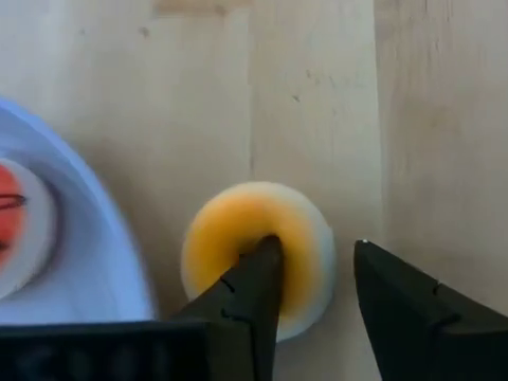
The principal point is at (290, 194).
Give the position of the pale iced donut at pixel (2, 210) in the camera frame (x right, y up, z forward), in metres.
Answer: (-0.098, -0.005, 0.115)
